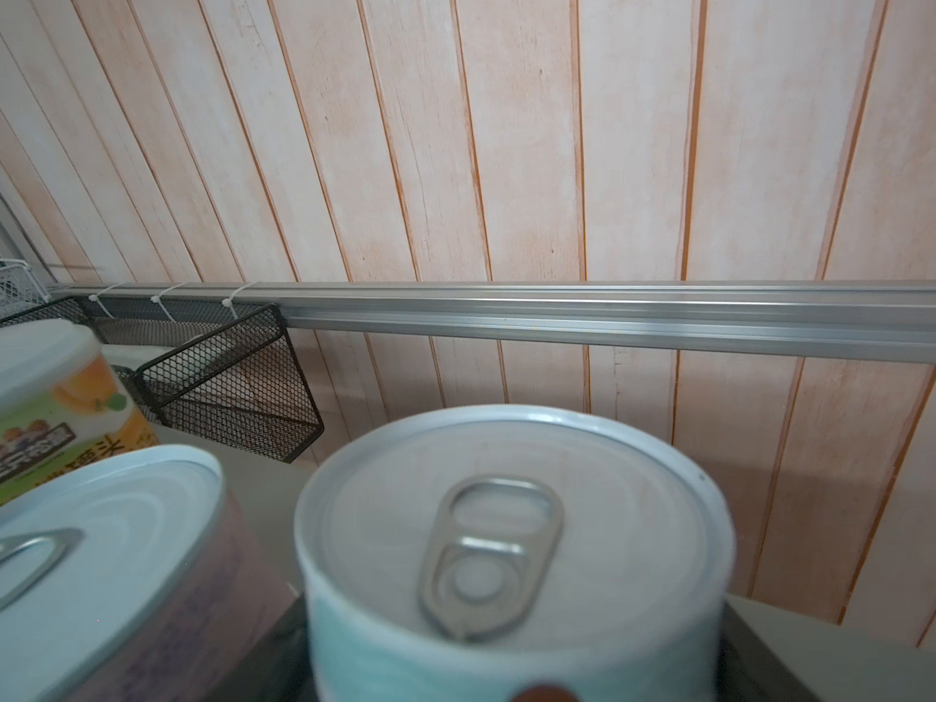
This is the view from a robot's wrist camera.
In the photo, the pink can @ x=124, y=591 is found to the left of the gripper.
